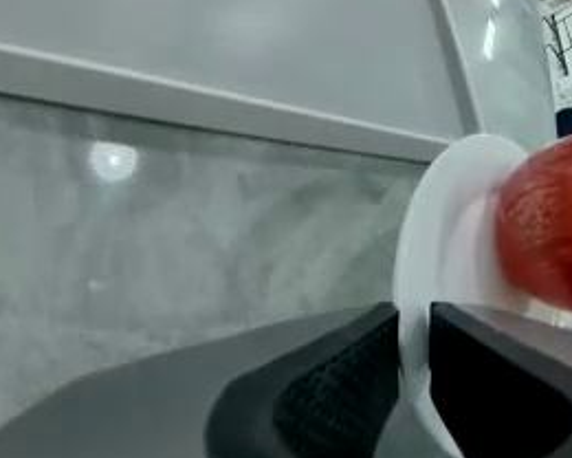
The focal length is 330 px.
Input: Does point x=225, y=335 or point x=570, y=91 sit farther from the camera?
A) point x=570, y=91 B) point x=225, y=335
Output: A
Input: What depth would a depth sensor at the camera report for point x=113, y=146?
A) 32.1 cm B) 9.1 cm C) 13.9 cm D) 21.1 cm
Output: C
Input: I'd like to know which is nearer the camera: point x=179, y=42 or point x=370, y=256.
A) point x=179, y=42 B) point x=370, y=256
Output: A
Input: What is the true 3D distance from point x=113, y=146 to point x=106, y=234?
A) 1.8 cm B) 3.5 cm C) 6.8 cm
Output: B
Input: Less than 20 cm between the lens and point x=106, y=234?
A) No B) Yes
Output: B
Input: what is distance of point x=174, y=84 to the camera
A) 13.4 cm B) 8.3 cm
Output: A
